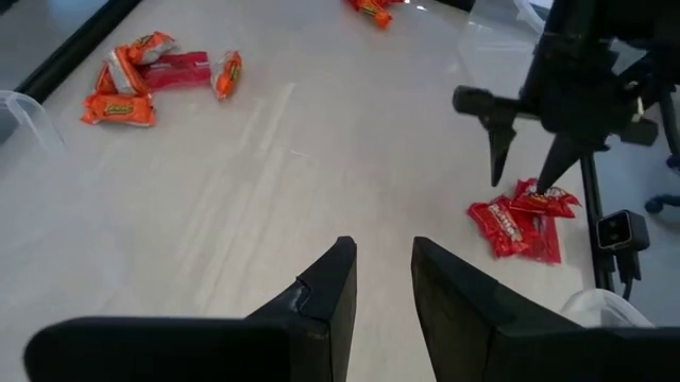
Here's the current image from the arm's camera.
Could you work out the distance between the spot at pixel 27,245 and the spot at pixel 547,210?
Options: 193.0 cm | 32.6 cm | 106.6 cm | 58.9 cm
58.9 cm
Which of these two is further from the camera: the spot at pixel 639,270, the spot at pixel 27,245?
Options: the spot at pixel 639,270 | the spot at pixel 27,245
the spot at pixel 639,270
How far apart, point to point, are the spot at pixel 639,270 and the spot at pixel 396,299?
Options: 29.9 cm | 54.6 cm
29.9 cm
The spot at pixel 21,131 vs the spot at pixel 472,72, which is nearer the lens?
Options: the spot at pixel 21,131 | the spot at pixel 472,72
the spot at pixel 21,131
